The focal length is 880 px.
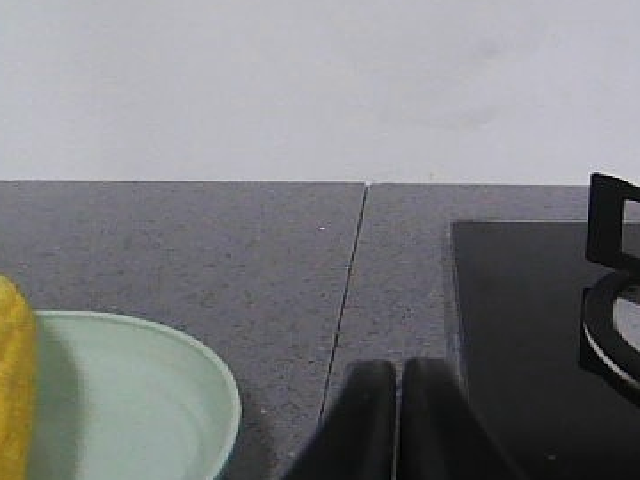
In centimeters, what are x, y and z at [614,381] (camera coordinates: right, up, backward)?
(12.6, -6.1, -37.1)

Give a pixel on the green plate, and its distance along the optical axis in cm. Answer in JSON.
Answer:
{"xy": [136, 429], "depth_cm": 34.9}

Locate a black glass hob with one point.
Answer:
(544, 393)

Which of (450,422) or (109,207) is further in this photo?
(109,207)

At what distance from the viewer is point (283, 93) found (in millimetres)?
648

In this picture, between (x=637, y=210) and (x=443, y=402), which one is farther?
(x=637, y=210)

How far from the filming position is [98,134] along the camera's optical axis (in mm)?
675

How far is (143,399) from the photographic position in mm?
363

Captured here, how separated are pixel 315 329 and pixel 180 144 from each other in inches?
10.97

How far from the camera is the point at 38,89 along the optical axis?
2.187 feet

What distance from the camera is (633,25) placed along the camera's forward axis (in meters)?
0.60

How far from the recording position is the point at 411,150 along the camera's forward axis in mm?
655

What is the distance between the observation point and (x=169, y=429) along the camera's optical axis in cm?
34.5

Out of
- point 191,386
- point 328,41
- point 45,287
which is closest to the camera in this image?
point 191,386

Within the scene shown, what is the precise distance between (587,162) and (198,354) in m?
0.39

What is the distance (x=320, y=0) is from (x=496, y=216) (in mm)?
198

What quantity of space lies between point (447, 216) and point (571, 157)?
12.7 cm

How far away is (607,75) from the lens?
61.7 cm

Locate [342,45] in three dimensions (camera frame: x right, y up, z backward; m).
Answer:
(0.017, 0.140, -0.631)
